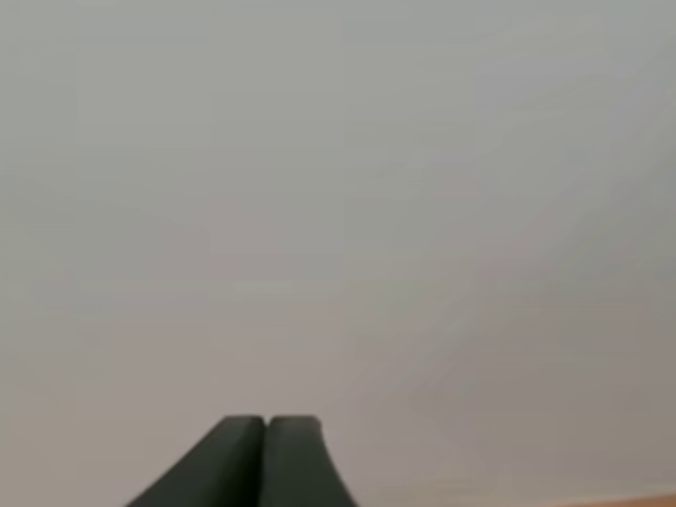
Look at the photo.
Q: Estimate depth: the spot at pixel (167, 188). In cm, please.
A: Close to 39.7 cm.
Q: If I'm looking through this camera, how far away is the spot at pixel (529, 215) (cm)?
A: Somewhere near 39.8 cm.
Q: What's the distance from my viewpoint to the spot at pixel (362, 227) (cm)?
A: Somewhere near 40.1 cm.
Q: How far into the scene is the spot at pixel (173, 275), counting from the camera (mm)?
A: Somewhere near 410 mm.
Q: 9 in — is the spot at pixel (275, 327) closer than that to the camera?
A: No
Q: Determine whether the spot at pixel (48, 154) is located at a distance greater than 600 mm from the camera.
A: No
